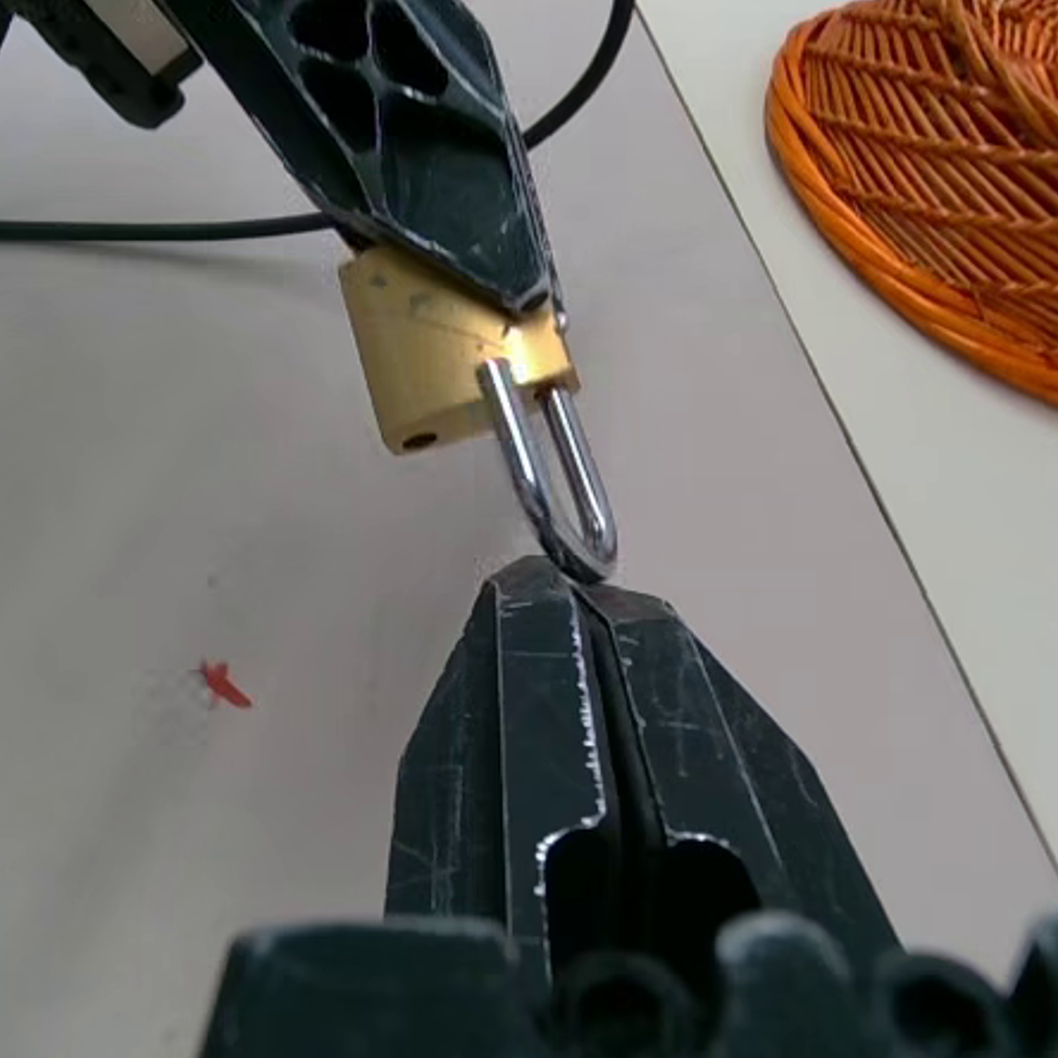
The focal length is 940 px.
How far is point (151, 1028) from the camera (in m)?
0.181
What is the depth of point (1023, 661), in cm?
29.5
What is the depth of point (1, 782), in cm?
19.6
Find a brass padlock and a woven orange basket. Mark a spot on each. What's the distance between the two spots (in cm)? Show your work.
Brass padlock: pixel (425, 334), depth ≈ 9.5 cm
Woven orange basket: pixel (1040, 160), depth ≈ 35.1 cm
Difference across the image ≈ 24.4 cm
Depth difference = 35.1 - 9.5 = 25.6 cm
Distance = √(difference across the image² + depth difference²) = √(24.4² + 25.6²) = 35.4 cm
